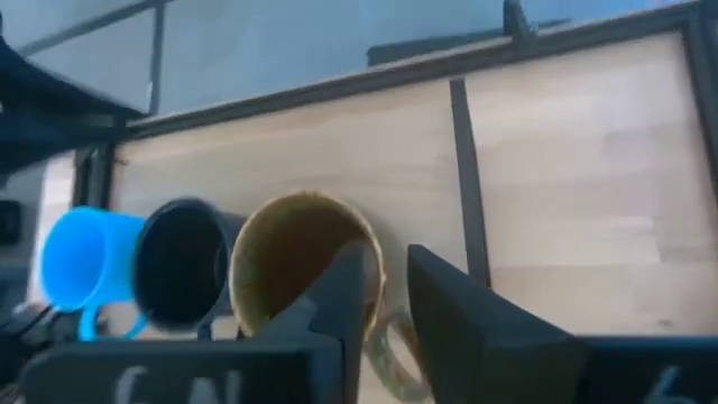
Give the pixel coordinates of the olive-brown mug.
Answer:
[298, 264]

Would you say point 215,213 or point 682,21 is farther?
point 682,21

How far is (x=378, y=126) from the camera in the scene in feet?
1.082

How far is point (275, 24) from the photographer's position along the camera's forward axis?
1.607m

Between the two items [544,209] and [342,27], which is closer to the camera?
[544,209]

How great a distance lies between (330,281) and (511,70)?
0.442m

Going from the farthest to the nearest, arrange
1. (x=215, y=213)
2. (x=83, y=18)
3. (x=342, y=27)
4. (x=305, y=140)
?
(x=83, y=18)
(x=342, y=27)
(x=305, y=140)
(x=215, y=213)

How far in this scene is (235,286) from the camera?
0.233 m

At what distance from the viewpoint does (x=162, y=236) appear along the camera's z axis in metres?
0.307

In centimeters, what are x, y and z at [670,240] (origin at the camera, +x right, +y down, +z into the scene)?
(30.3, 3.7, 35.2)

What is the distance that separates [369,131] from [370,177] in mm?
43

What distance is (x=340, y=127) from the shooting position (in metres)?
0.345

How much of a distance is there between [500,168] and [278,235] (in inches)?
11.06

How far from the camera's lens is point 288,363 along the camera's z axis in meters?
0.035

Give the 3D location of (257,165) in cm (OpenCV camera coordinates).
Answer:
(-10.4, -3.8, 37.4)

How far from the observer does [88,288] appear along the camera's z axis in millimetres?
324

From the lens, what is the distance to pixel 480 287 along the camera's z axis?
74mm

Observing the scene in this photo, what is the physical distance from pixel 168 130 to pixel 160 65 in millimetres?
1500
